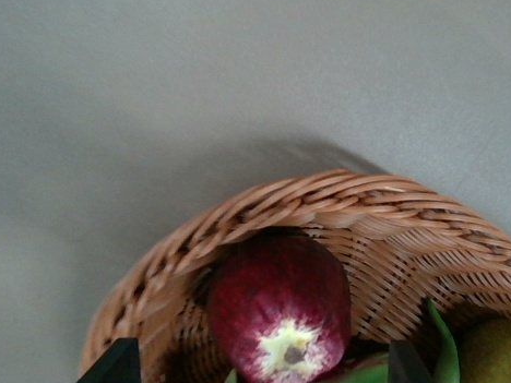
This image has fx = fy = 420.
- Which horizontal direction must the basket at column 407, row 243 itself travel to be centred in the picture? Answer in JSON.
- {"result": "left"}
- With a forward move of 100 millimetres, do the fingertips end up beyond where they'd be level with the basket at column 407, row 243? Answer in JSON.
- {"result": true}
